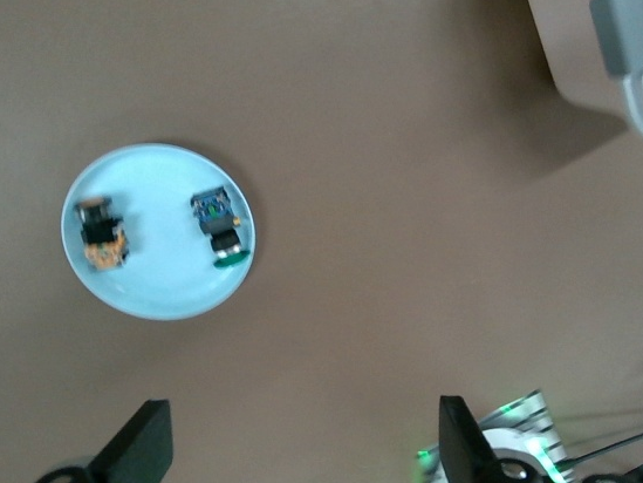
Q1. Distance to point (554, 409) exceeds distance to point (303, 131) by how much? Give it in cm.
A1. 19.2

Q2. Along the viewing direction, how far away is point (574, 481)? Give it in cm.
A2. 70.6

Q3. From the camera, how far is point (70, 154)? Give it in cm.
A3. 43.4

Q4. Give the depth of point (36, 82) relative to the camera. Give it in cm.
A4. 40.8

Q5. Depth estimate for point (134, 32), please. Give it in cm.
A5. 40.6

Q6. is the camera less than 100 cm away from point (88, 26)
A6. Yep.

